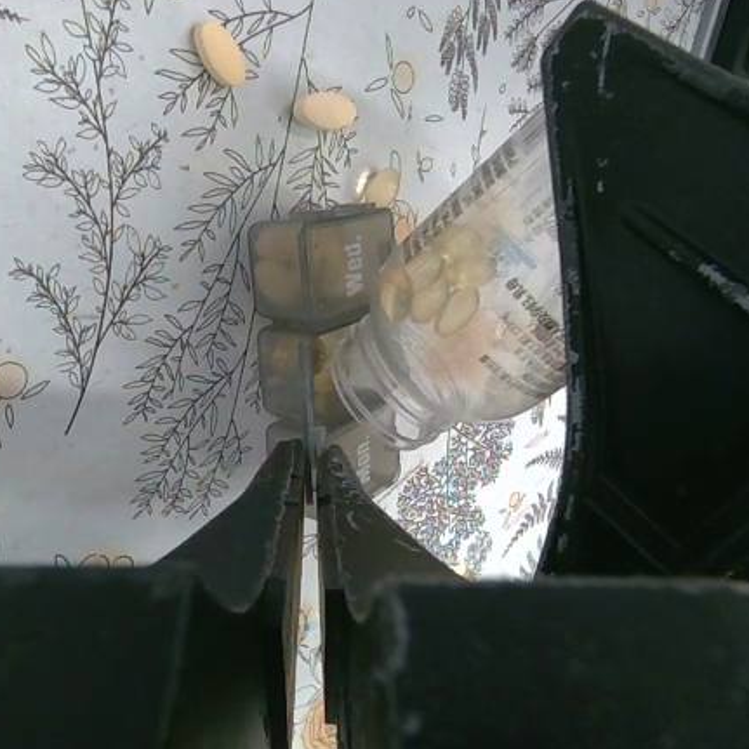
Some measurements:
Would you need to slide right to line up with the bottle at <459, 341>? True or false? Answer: true
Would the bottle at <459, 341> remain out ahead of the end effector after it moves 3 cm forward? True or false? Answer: false
